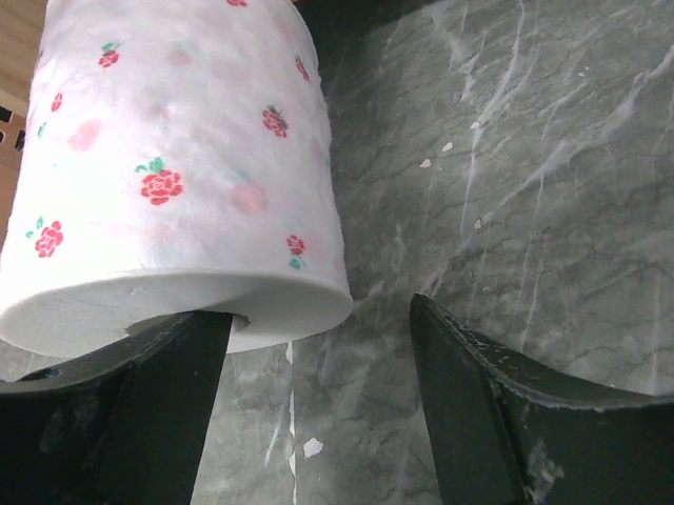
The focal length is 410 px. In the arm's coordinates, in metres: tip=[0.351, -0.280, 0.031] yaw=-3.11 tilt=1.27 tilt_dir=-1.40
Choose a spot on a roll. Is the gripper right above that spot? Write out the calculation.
Roll: pixel (174, 192)
Spot straight below the gripper: (339, 307)
Offset right in the image ≈ -0.009 m
Offset up in the image ≈ 0.012 m
Image right, in the arm's axes = (cos(yaw), sin(yaw)) = (cos(-3.11), sin(-3.11)) = (-1.000, -0.032)
Image up, in the arm's axes = (-sin(yaw), cos(yaw)) = (0.032, -1.000)
Move = offset right · image right + offset up · image up = -0.009 · (-1.000, -0.032) + 0.012 · (0.032, -1.000) = (0.009, -0.012) m
New position = tip + move = (0.351, -0.280) + (0.009, -0.012) = (0.360, -0.292) m
Distance to move = √(0.009² + (-0.012)²) = 0.015 m
Lined up (within 0.02 m)? 0.015 < 0.02, so yes
